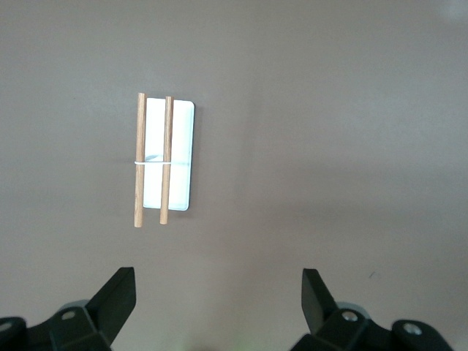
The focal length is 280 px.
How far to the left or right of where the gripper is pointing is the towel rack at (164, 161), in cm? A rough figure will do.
12 centimetres left.
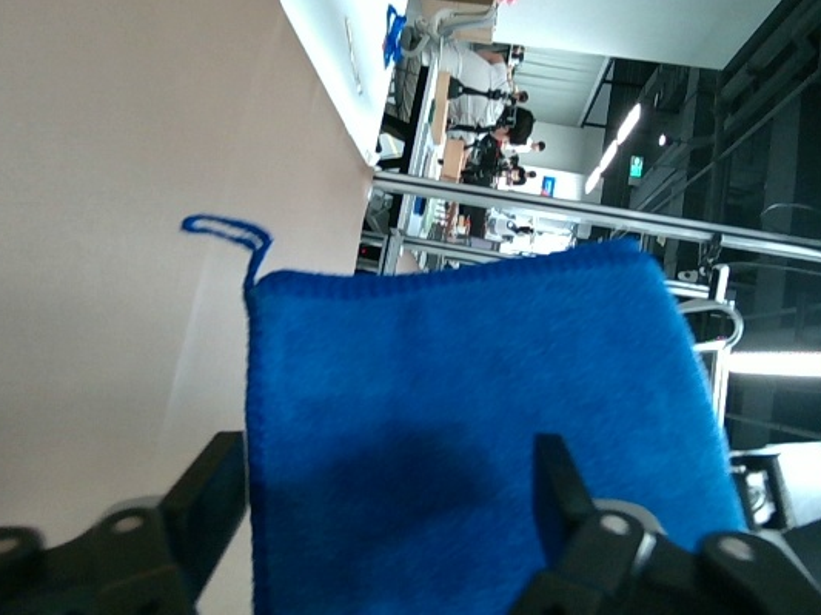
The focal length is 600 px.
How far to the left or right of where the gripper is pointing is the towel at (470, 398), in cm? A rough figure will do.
2 centimetres right.
